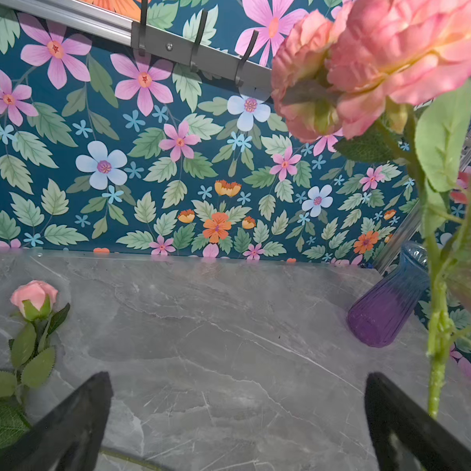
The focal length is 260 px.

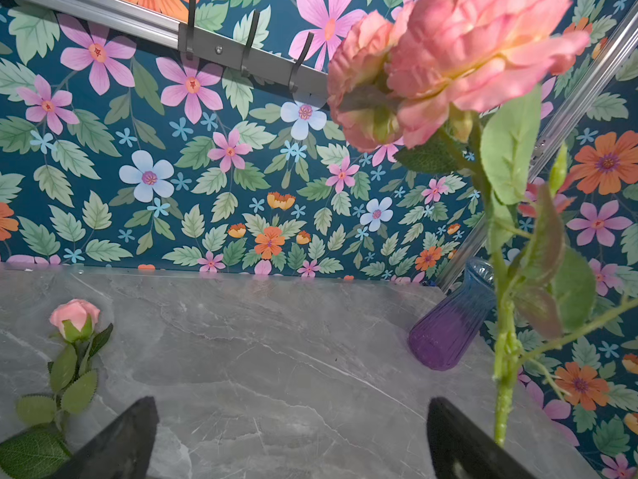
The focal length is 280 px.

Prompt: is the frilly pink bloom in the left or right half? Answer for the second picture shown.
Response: Right.

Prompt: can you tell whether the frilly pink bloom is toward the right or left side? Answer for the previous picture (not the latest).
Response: Right.

